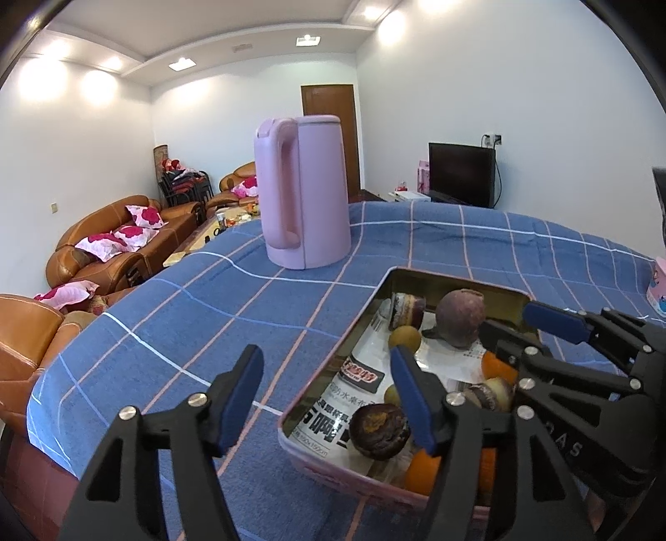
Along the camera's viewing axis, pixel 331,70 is 3.115 m out.
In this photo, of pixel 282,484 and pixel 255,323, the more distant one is pixel 255,323.
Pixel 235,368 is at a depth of 0.092 m.
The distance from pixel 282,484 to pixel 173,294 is 0.252 m.
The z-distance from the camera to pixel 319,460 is 0.097 m.
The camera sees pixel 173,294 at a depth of 0.277 m.
